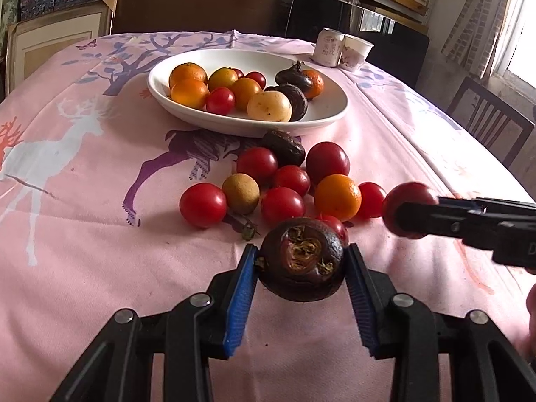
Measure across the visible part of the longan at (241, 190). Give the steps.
True span ≈ 3.0 cm
Opposite edges: (235, 173), (249, 213)
Span in the image = √((249 - 235)² + (213 - 173)²) = 42 px
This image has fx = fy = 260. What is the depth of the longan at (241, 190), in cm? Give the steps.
Depth = focal length × true span / span in the image = 260 × 3.0 / 42 = 18.6 cm
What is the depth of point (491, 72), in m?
1.112
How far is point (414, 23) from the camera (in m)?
1.354
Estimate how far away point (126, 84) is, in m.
0.290
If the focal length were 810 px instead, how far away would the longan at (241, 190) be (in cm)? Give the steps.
Depth = focal length × true span / span in the image = 810 × 3.0 / 42 = 57.9 cm
